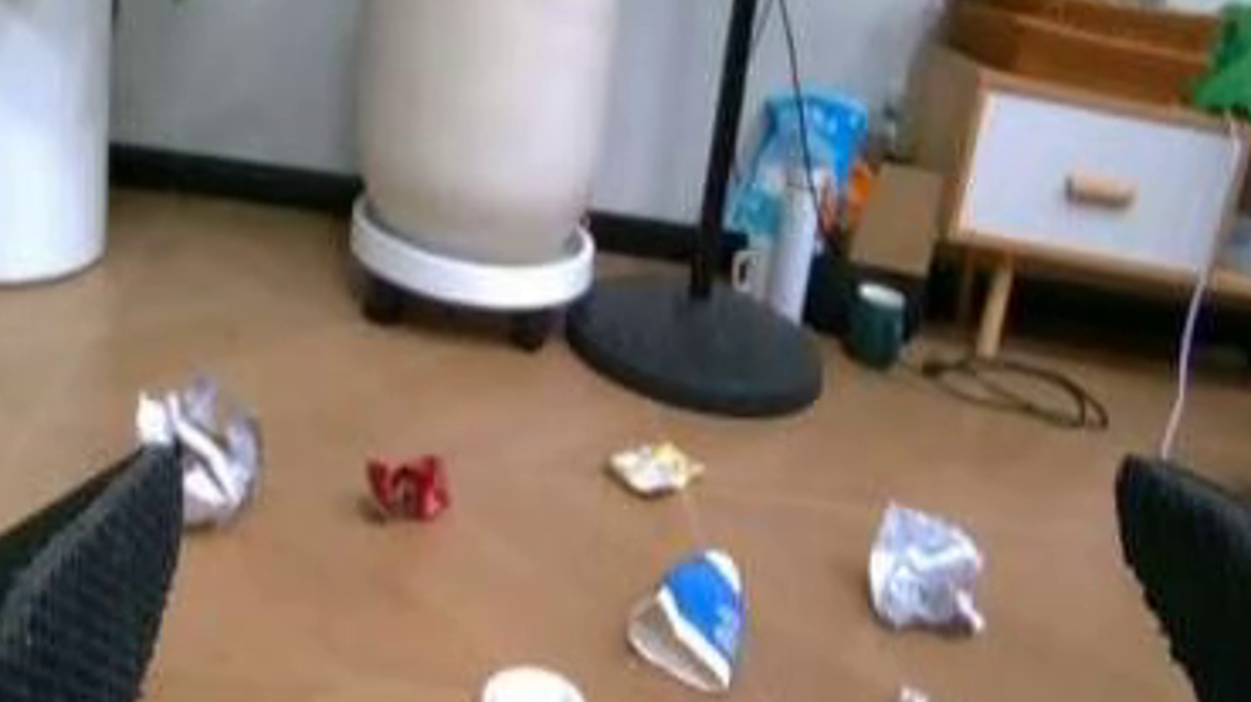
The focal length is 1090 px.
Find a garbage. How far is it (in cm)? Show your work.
Pixel: (923, 564)
Endpoints: (869, 563), (977, 573)
Apparent size = √((977 - 869)² + (573 - 563)²) = 108 px
Physical size ≈ 11.8 cm
Distance from the camera = focal length × physical size / apparent size = 1090 × 11.8 / 108 = 119.1 cm
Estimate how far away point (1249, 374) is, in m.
2.149
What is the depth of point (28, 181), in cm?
155.8
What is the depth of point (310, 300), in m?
1.733
